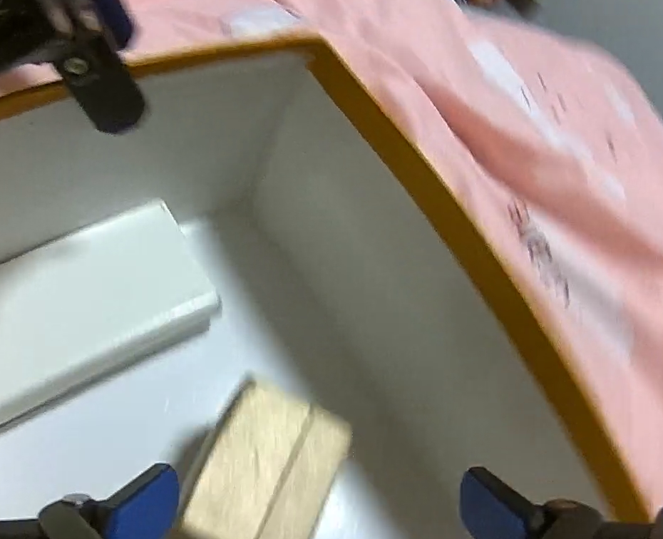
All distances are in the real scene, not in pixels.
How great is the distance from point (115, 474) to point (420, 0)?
17.48 inches

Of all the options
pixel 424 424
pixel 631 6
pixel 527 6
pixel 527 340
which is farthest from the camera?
pixel 527 6

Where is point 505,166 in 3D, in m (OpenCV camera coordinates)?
(0.130, -0.080, 0.384)

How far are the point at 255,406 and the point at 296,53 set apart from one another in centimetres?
12.4

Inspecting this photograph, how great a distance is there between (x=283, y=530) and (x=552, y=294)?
21.7 cm

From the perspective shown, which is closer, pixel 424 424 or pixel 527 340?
pixel 527 340

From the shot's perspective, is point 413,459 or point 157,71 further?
point 413,459

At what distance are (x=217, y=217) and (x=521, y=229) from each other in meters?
0.221

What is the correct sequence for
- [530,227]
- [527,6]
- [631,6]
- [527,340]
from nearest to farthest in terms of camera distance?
[527,340] < [530,227] < [631,6] < [527,6]

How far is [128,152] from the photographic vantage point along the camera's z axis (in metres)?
0.182

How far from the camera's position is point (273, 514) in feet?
0.493

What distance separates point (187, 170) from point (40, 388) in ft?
0.339

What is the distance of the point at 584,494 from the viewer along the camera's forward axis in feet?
0.461

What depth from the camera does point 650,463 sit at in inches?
10.11

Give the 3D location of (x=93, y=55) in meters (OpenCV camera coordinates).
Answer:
(-0.058, -0.055, 0.116)

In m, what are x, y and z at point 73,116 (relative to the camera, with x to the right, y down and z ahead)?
(-0.079, -0.050, 0.149)

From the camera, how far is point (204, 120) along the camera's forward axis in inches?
7.53

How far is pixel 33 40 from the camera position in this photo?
9.2 cm

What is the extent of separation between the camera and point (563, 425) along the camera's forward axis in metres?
0.142

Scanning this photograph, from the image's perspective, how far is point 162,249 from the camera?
206 mm

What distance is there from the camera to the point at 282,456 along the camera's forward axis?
16.1cm

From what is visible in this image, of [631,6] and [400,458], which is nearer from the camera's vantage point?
[400,458]

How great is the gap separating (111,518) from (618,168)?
55.4 cm
